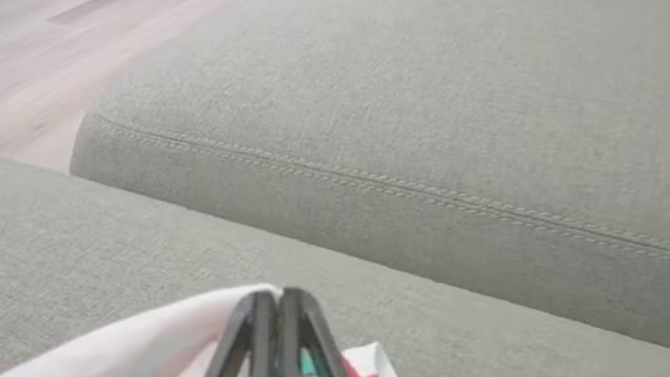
Looking through the camera, point (77, 24) is about 171.5 cm away.
Out of point (417, 328) and point (129, 211), closest to the camera is point (417, 328).
The distance from the camera to point (472, 141) comes out to 42.4 cm.
The camera is separated from point (157, 168) by 46.9 cm.
